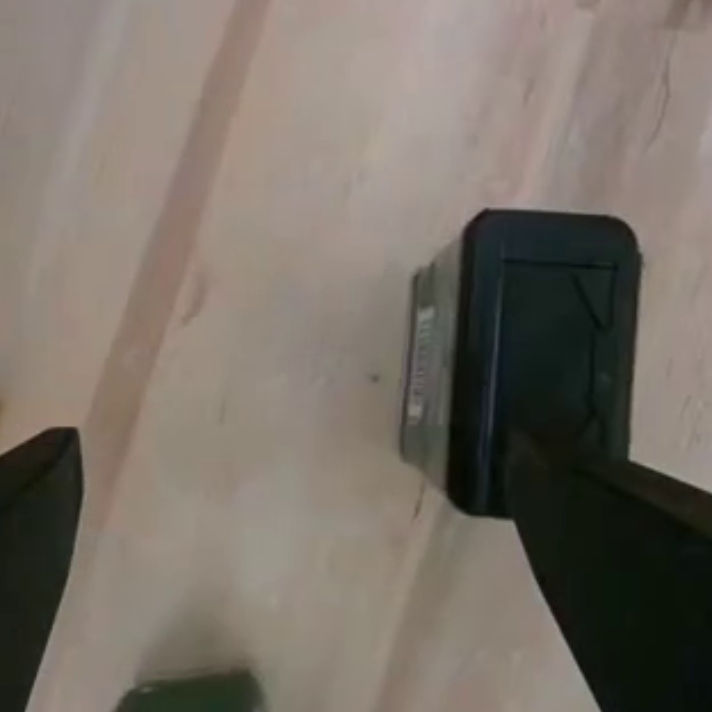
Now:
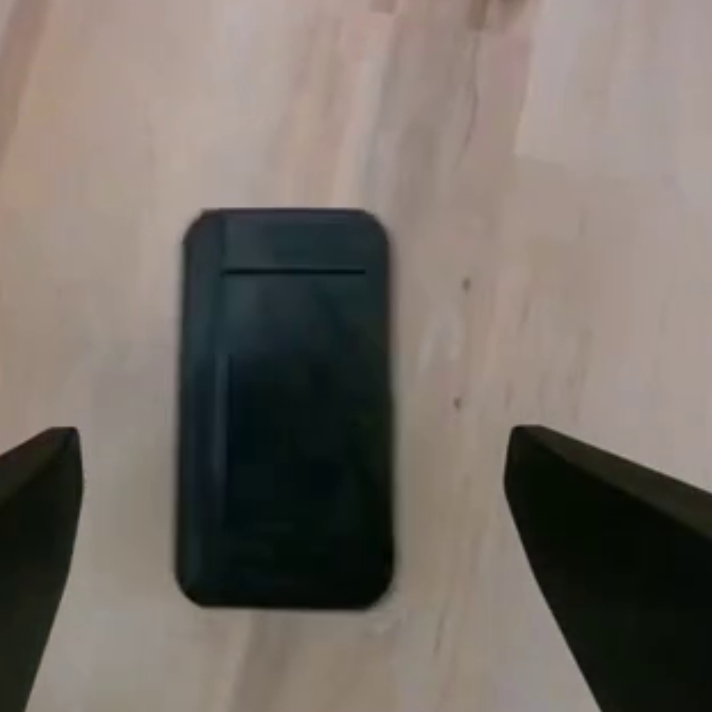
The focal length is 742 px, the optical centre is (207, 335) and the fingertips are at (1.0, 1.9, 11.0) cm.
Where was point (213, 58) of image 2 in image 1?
[423, 46]
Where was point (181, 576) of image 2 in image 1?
[457, 492]
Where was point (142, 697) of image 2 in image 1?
[336, 585]
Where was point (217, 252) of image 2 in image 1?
[497, 248]
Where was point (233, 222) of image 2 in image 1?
[509, 222]
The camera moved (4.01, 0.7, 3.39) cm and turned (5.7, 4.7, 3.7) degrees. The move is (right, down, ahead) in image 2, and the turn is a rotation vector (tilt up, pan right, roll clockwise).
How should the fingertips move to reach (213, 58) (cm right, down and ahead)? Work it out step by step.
In image 1: (423, 46)
Lens distortion: small
Corrected for the turn = (423, 46) rotated by (-5.7, -4.7, -3.7) degrees = (337, 122)
Disparity in x = 337 - 213 = 124 px
Pixels from centre = 337 - 207 = 130 px
Depth = (focal length * move right - pixels from centre * move ahead) / disparity = (742 * 4.01 - 130 * 3.39) / 124 = (2975.42 - 440.7) / 124 = 2534.72 / 124 = 20.4 cm
Right of the camera = (x - centre x) * depth / focal length = (213 - 207) * 20.4 / 742 = 0.2 cm
Down from the camera = (y - centre y) * depth / focal length = (58 - 335) * 20.4 / 742 = -7.6 cm
From the fingertips = (right, down, depth) - fingertips = (0.2, -7.6, 20.4) - (1.0, 1.9, 11.0) = (-0.8, -9.5, 9.4) cm
Between the fingers? no
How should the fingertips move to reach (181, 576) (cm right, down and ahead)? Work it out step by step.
In image 1: (457, 492)
Lens distortion: small
Corrected for the turn = (457, 492) rotated by (-5.7, -4.7, -3.7) degrees = (408, 551)
Disparity in x = 408 - 181 = 227 px
Pixels from centre = 408 - 207 = 201 px
Depth = (focal length * move right - pixels from centre * move ahead) / disparity = (742 * 4.01 - 201 * 3.39) / 227 = (2975.42 - 681.39) / 227 = 2294.03 / 227 = 10.1 cm
Right of the camera = (x - centre x) * depth / focal length = (181 - 207) * 10.1 / 742 = -0.4 cm
Down from the camera = (y - centre y) * depth / focal length = (576 - 335) * 10.1 / 742 = 3.3 cm
From the fingertips = (right, down, depth) - fingertips = (-0.4, 3.3, 10.1) - (1.0, 1.9, 11.0) = (-1.4, 1.4, -0.9) cm
Between the fingers? maybe
